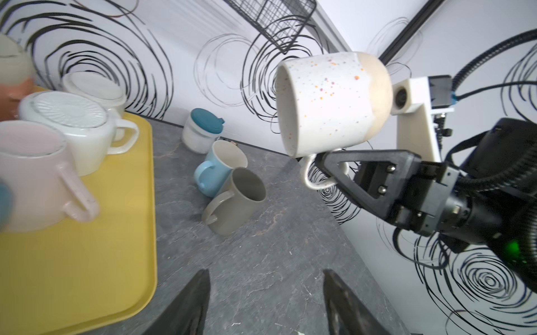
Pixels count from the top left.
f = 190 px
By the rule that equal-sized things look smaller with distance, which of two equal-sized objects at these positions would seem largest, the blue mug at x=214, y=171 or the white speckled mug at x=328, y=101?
The white speckled mug
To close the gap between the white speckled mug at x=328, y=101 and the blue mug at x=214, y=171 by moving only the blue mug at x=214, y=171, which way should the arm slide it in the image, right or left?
Right
